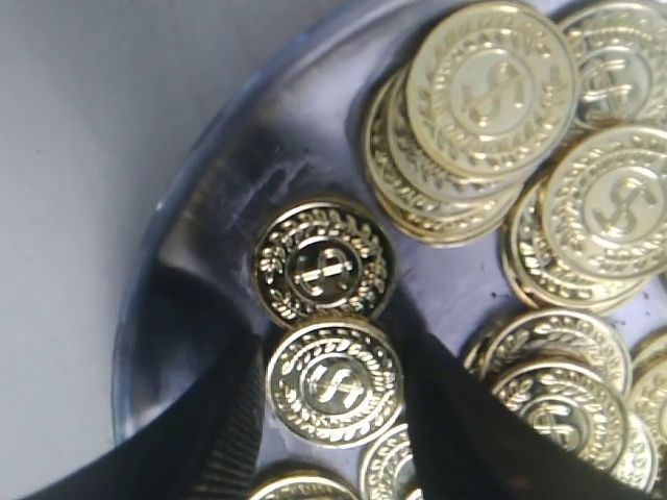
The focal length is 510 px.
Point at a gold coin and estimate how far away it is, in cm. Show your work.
Pixel: (335, 374)
Endpoints: (266, 383), (401, 383)
Size in pixels = 401 - 266 = 135 px
True size: about 3.0 cm
Depth = focal length * true size / size in pixels = 510 * 3.0 / 135 = 11.3 cm
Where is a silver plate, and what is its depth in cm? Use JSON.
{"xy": [281, 146], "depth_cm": 10.6}
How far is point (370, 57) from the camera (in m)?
0.10
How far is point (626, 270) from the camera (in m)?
0.11
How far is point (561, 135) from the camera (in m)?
0.10
